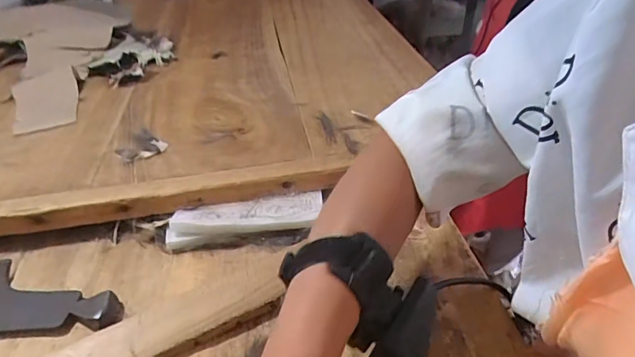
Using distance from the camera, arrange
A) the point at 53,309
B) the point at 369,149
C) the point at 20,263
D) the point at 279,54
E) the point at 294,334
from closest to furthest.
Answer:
the point at 294,334 → the point at 369,149 → the point at 53,309 → the point at 20,263 → the point at 279,54

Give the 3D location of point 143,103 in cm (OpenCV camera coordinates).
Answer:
(-22.9, -9.9, 58.5)

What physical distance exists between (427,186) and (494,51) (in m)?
0.093

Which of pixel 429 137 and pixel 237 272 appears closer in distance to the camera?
pixel 429 137

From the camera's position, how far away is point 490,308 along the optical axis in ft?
1.155

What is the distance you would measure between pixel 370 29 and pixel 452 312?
517 mm

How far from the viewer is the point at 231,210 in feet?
1.399

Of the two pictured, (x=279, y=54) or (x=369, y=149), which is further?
(x=279, y=54)

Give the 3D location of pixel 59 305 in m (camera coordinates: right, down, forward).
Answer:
(-0.213, 0.105, 0.367)

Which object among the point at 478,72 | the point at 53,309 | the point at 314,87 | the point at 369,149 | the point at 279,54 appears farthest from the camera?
the point at 279,54

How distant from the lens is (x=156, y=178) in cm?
45.2

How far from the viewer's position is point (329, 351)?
0.722 feet

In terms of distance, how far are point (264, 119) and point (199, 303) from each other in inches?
9.87

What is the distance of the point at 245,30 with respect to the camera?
0.817 metres

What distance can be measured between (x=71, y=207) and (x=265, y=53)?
379 millimetres

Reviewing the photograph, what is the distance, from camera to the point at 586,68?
196mm

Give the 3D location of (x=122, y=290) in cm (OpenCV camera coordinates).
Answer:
(-17.1, 9.8, 38.9)

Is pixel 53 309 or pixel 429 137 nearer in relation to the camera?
pixel 429 137

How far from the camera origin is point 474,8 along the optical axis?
2086 millimetres

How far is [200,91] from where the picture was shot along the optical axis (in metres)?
0.610

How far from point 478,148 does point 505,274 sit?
1.291 meters

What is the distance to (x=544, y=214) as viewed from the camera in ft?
0.832

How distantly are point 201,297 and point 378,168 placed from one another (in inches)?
6.87
